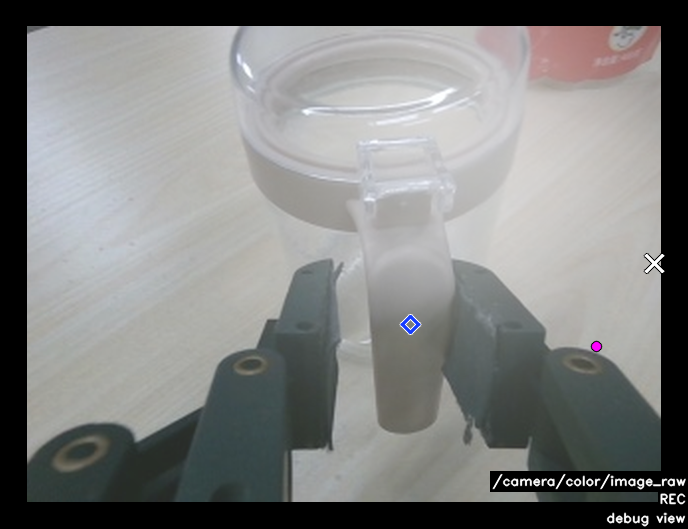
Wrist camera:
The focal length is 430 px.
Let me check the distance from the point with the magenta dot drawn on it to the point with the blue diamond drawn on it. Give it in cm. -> 12.0 centimetres
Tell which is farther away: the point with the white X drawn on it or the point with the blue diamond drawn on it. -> The point with the white X drawn on it
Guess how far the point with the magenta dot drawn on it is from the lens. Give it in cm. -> 16.8 centimetres
